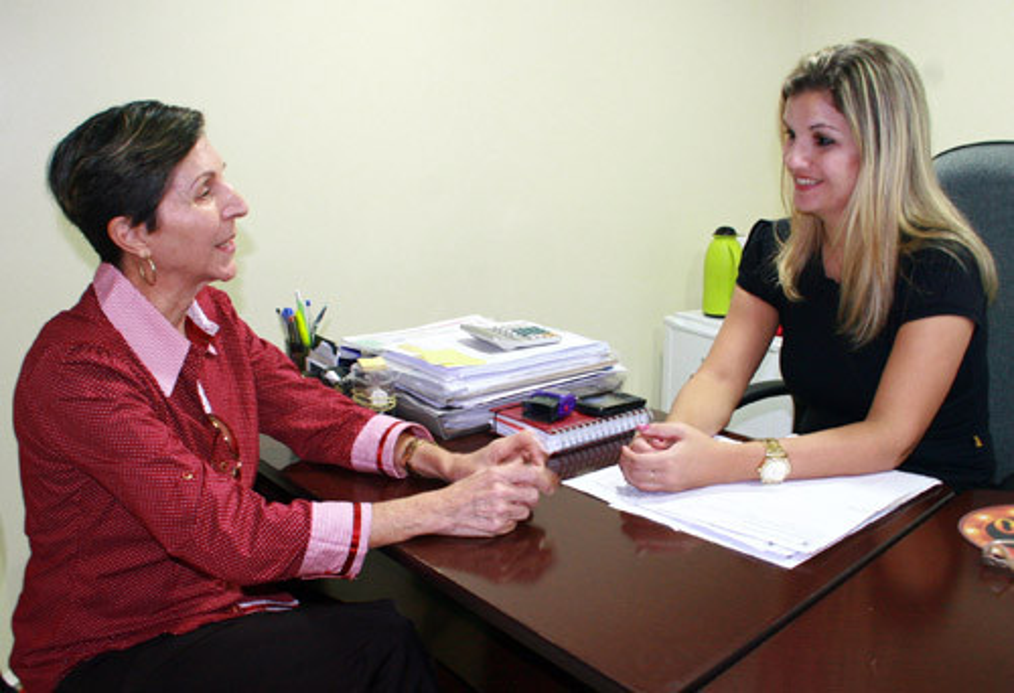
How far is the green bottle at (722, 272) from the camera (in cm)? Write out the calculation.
Endpoints: (729, 226), (710, 317)
True span ≈ 30.9 cm
Span in the image = √((729 − 710)² + (317 − 226)²) = 93 px
Focal length ≈ 800 px
Depth = focal length × true span ÷ span in the image = 800 × 30.9 ÷ 93 = 265.8 cm
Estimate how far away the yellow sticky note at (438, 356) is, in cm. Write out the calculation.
Endpoints: (401, 347), (484, 361)
True span ≈ 16.0 cm
Span in the image = √((484 − 401)² + (361 − 347)²) = 84 px
Depth = focal length × true span ÷ span in the image = 800 × 16.0 ÷ 84 = 152.4 cm
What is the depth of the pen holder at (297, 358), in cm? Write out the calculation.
Endpoints: (299, 342), (299, 371)
True span ≈ 6.2 cm
Span in the image = 371 − 342 = 29 px
Depth = focal length × true span ÷ span in the image = 800 × 6.2 ÷ 29 = 171.0 cm
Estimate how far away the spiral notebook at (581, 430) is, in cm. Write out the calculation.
Endpoints: (491, 419), (648, 423)
True span ≈ 26.9 cm
Span in the image = √((648 − 491)² + (423 − 419)²) = 157 px
Depth = focal length × true span ÷ span in the image = 800 × 26.9 ÷ 157 = 137.1 cm
